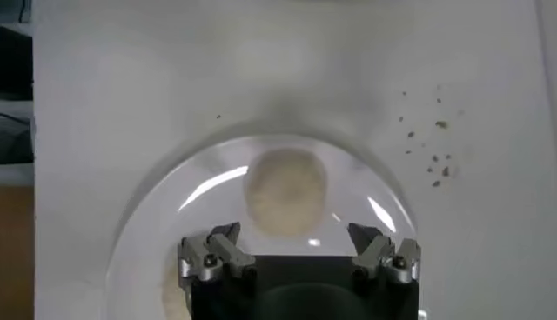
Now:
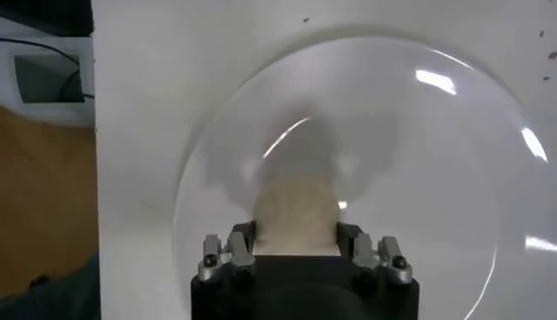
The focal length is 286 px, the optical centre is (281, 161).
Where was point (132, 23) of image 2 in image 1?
[70, 124]
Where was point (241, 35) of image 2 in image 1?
[164, 130]
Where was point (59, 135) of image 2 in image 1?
[6, 193]
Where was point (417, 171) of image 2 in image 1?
[316, 232]
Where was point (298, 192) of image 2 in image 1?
hidden
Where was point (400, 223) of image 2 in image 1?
hidden
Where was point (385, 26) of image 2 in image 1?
[282, 118]
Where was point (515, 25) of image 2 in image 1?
[381, 113]
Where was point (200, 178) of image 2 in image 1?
[129, 255]
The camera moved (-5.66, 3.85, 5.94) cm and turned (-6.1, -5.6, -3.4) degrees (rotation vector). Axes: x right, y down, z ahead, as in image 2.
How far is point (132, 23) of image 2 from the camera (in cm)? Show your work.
Same point in image 1: (70, 124)
Lens distortion: small
Corrected for the turn = (70, 124) rotated by (6.1, 5.6, 3.4) degrees = (110, 85)
Parallax in y = 85 - 23 = 62 px
Pixels from centre = 85 - 161 = -76 px
Depth = (focal length * move down - pixels from centre * move ahead) / parallax = (286 * 3.85 - (-76) * 5.94) / 62 = (1101.1 - (-451.44)) / 62 = 1552.54 / 62 = 25.0 cm
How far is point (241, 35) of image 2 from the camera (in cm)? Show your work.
Same point in image 1: (164, 130)
Lens distortion: small
Corrected for the turn = (164, 130) rotated by (6.1, 5.6, 3.4) degrees = (197, 94)
Parallax in y = 94 - 35 = 59 px
Pixels from centre = 94 - 161 = -67 px
Depth = (focal length * move down - pixels from centre * move ahead) / parallax = (286 * 3.85 - (-67) * 5.94) / 59 = (1101.1 - (-397.98)) / 59 = 1499.08 / 59 = 25.4 cm
